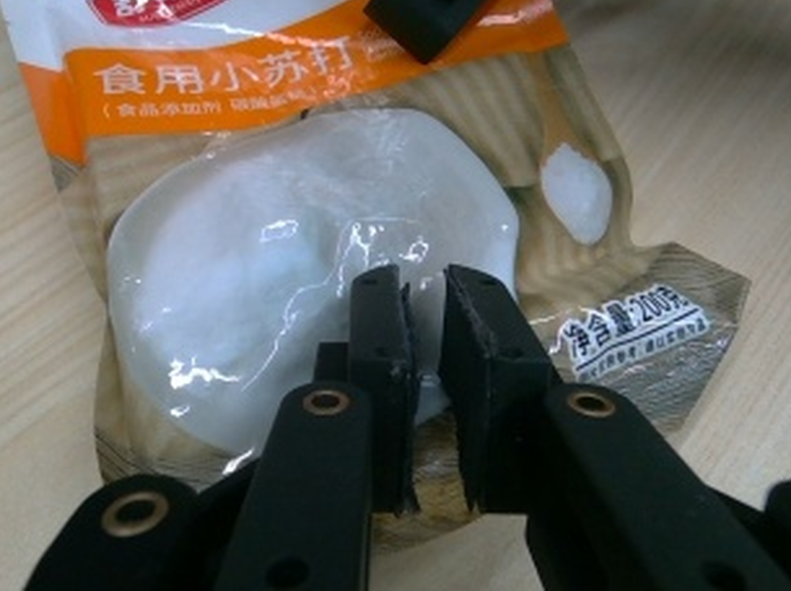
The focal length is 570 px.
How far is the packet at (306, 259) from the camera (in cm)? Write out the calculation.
Actual size: about 14.2 cm
Endpoints: (84, 259), (706, 259)
Size in pixels = 706 - 84 = 622 px
Depth = focal length * actual size / size in pixels = 570 * 14.2 / 622 = 13.0 cm
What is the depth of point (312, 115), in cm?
14.2
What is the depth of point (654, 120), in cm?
17.5
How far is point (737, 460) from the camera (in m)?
0.123
